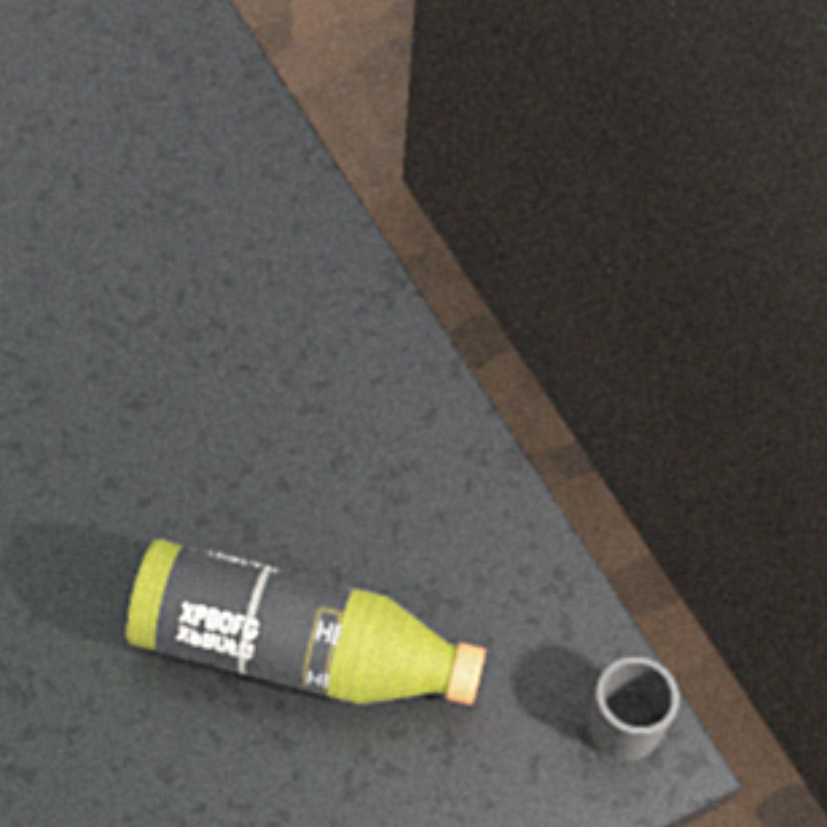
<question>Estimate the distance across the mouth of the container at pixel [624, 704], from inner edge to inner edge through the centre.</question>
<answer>0.036 m</answer>
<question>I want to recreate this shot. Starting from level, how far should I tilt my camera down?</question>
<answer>61°</answer>
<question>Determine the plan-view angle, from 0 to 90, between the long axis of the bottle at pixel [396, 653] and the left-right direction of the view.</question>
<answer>14°</answer>
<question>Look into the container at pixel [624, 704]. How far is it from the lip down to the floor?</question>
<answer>0.044 m</answer>
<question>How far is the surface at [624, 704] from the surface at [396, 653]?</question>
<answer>0.133 m</answer>
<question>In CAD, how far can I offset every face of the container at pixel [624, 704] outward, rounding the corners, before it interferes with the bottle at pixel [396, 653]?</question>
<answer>0.061 m</answer>
